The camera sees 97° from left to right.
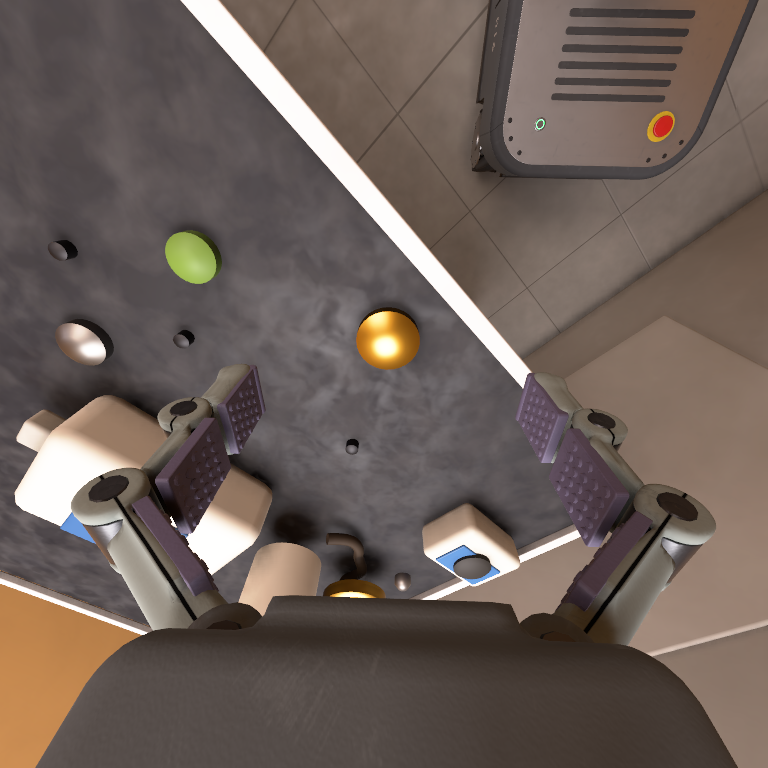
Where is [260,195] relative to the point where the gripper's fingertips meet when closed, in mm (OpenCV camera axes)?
(-107, -161, 144)

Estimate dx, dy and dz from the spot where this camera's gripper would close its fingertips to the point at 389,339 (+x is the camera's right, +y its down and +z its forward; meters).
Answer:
(0.003, -0.046, 0.188)

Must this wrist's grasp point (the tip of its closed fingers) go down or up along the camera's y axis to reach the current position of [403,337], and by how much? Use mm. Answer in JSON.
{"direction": "up", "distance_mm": 48}

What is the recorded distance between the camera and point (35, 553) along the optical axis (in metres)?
0.574

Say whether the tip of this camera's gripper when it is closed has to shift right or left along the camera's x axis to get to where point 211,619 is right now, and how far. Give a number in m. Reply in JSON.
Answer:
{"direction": "left", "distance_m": 0.032}

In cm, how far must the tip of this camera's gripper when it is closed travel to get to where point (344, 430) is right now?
28.7

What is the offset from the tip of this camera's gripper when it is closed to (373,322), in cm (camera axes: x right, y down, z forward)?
(-1.3, -6.2, 18.6)

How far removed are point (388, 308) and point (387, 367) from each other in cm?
6.1

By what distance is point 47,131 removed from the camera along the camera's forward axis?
26.4cm

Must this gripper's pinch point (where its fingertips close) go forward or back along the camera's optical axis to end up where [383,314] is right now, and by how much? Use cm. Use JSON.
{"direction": "forward", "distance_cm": 18.3}

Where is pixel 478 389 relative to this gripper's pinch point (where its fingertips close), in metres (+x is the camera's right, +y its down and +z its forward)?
(0.104, 0.003, 0.242)

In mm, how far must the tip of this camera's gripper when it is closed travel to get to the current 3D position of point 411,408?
260

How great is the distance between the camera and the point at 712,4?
56.4 centimetres

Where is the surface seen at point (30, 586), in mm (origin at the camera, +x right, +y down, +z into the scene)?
(-647, 370, 619)

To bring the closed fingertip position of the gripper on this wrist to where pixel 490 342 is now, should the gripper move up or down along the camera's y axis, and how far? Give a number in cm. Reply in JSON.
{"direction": "up", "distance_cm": 4.4}

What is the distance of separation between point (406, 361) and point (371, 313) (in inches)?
2.38

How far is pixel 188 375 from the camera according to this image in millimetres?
380

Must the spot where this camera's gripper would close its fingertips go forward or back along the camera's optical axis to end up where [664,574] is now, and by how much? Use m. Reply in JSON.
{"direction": "back", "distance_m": 0.066}

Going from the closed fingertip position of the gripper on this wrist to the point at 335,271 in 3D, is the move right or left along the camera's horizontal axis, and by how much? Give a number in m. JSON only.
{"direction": "left", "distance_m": 0.048}

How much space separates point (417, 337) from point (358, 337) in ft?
0.192
